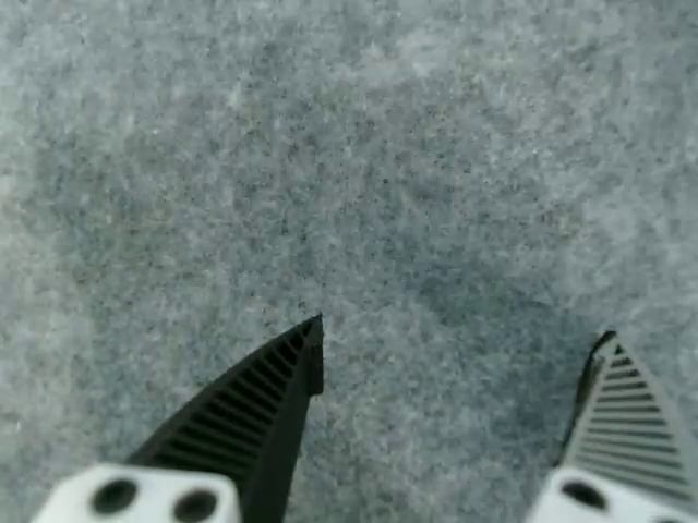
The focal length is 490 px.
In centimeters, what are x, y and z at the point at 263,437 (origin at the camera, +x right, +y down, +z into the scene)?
(-1.5, 3.2, 8.9)

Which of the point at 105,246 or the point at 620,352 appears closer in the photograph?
the point at 620,352

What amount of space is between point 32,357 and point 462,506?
129mm

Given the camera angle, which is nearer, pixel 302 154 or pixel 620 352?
pixel 620 352

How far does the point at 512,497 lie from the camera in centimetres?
12.1

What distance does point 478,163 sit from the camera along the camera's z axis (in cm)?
12.5

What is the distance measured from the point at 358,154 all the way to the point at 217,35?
0.171 feet

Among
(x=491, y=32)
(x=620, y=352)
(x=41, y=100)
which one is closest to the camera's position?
(x=620, y=352)

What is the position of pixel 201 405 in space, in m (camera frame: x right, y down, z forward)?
(-0.027, 0.027, 0.091)

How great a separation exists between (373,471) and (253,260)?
2.50 inches

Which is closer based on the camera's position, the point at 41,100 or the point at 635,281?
the point at 635,281

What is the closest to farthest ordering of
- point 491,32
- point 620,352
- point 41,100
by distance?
point 620,352, point 491,32, point 41,100

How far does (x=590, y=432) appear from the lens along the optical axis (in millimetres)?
80

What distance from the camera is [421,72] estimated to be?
127 mm

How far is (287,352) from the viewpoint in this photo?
4.43 inches

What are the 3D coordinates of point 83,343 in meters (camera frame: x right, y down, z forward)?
(-0.077, 0.024, 0.144)

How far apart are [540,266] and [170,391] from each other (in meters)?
0.105

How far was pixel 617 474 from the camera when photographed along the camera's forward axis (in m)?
0.071

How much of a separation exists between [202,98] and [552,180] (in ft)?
0.313

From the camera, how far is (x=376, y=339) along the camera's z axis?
0.420 feet

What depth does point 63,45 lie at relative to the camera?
0.479ft

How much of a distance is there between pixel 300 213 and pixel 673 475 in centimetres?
9.7

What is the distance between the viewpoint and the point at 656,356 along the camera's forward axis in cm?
11.6
